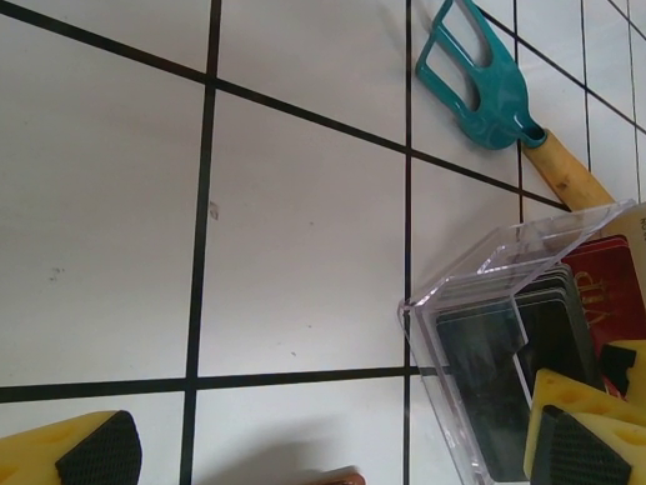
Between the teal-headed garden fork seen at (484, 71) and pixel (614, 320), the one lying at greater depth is the teal-headed garden fork seen at (484, 71).
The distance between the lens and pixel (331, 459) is 0.184m.
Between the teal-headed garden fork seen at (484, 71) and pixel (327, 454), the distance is 0.209m.
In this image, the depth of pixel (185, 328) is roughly 0.155m.
